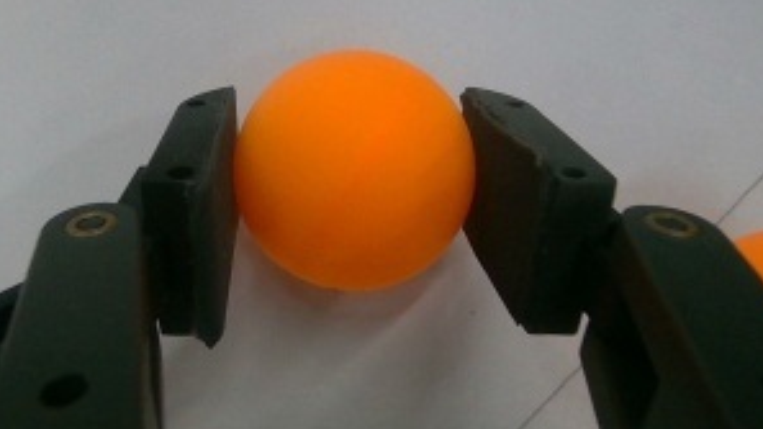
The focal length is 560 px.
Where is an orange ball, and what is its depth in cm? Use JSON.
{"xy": [355, 170], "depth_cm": 8.3}
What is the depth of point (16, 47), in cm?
11.6
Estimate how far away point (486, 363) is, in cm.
10.7
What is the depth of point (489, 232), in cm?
9.4
